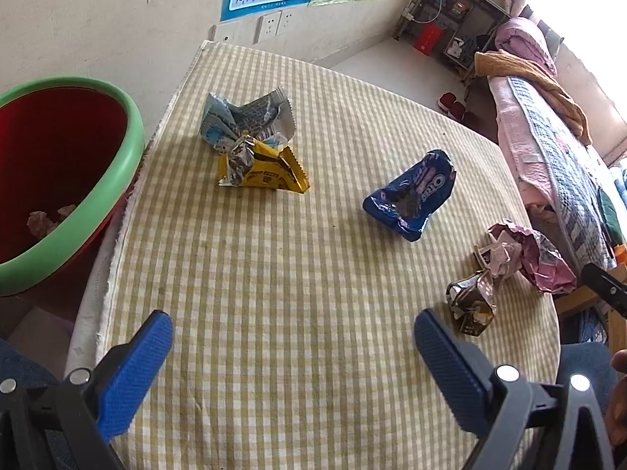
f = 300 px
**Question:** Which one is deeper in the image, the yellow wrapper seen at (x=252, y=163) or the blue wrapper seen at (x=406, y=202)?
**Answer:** blue wrapper

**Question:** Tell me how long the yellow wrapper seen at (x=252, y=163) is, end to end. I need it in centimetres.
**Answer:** 7.3

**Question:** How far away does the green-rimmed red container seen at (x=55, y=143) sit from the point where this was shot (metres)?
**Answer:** 0.286

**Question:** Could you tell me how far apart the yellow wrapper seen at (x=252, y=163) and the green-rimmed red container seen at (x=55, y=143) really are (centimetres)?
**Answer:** 29.2

